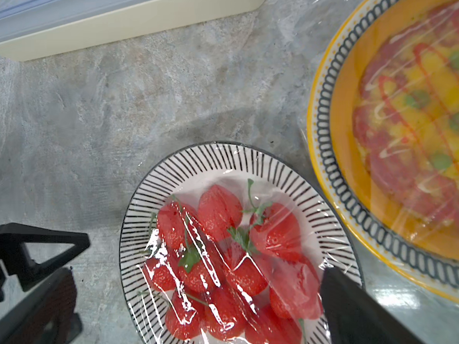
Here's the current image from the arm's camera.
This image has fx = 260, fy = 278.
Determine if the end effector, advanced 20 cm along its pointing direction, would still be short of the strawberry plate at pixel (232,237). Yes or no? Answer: No.
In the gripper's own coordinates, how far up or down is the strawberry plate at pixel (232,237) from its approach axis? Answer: Shift 8.1 cm down.
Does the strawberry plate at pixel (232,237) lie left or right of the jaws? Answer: Right, that's it.
